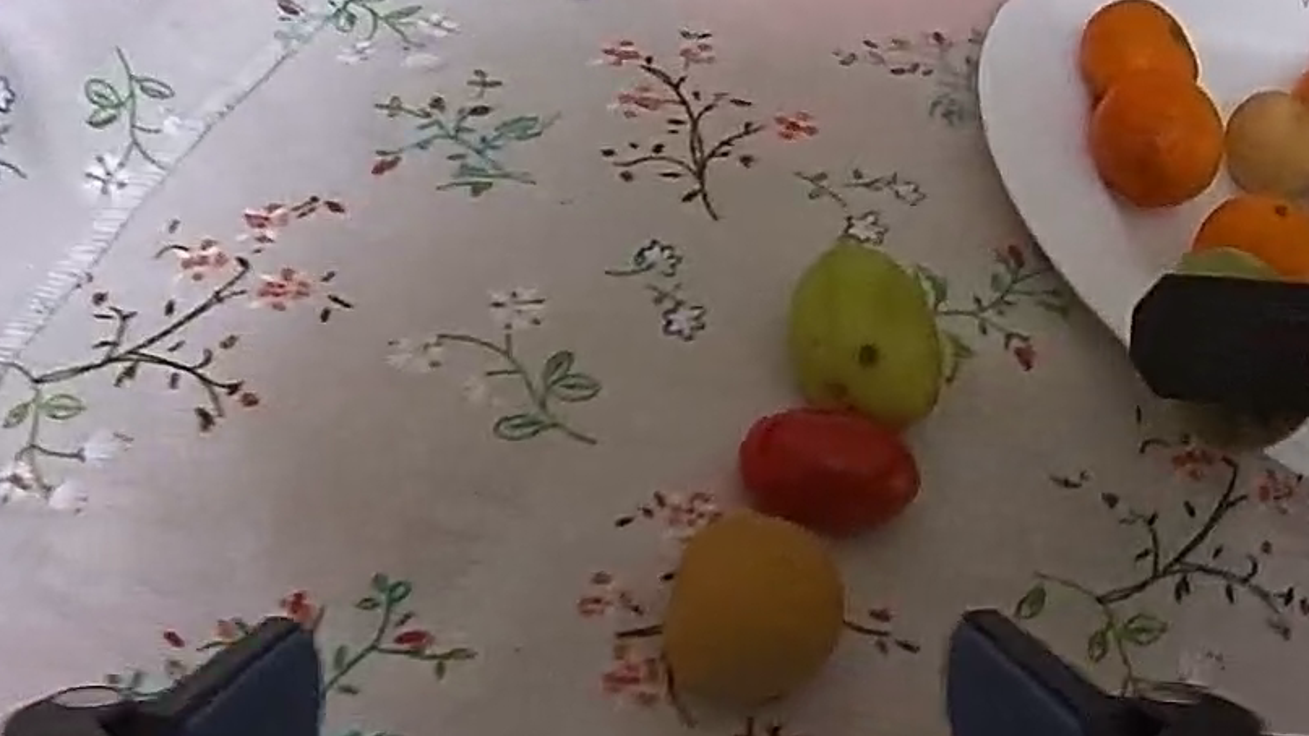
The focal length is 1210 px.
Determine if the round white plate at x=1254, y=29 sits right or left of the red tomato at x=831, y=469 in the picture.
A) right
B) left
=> A
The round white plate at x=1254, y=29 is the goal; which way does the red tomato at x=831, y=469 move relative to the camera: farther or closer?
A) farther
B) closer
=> A
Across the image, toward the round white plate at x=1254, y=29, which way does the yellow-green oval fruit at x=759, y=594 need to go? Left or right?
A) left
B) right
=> B
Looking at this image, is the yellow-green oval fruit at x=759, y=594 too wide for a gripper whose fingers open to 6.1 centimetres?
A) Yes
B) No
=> B
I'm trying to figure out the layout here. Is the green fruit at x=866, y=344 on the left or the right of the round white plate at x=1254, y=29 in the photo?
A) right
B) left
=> B
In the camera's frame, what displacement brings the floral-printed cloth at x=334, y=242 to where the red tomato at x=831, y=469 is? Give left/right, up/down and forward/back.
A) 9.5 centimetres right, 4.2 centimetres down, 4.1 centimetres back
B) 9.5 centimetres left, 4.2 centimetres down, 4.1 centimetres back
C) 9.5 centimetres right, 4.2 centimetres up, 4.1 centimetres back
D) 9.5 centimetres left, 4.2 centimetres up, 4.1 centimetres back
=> A
